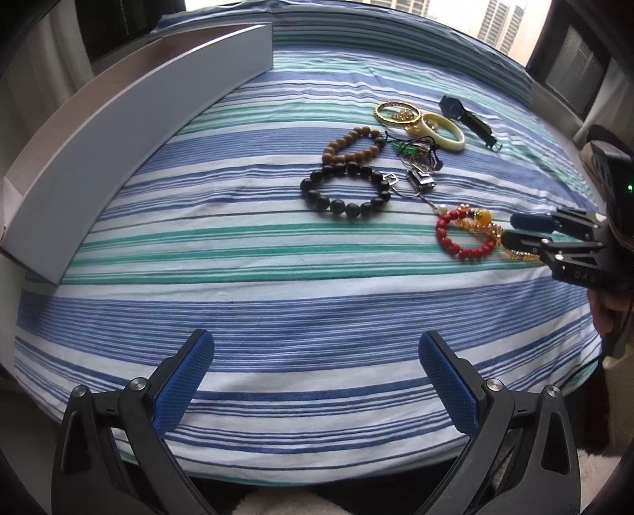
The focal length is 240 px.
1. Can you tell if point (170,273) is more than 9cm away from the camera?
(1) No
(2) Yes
(2) Yes
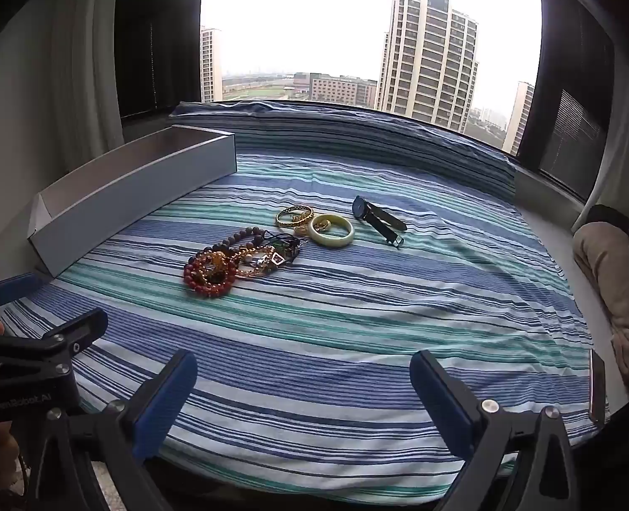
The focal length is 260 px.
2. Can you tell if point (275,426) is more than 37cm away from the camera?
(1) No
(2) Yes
(1) No
